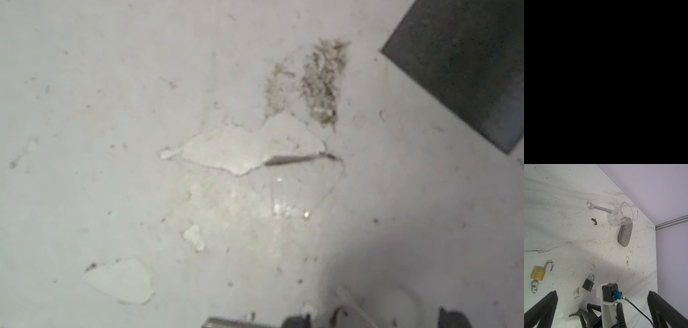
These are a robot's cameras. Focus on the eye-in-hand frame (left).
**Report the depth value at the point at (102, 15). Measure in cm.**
Looks like 11.5 cm.

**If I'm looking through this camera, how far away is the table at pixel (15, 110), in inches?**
The camera is 5.1 in from the table at pixel (15, 110).

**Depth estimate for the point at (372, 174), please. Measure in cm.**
That's 10.0 cm.

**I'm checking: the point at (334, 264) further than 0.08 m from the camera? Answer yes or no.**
yes

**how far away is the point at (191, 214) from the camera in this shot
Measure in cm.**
Around 11.9 cm.

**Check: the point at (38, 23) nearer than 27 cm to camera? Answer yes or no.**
yes

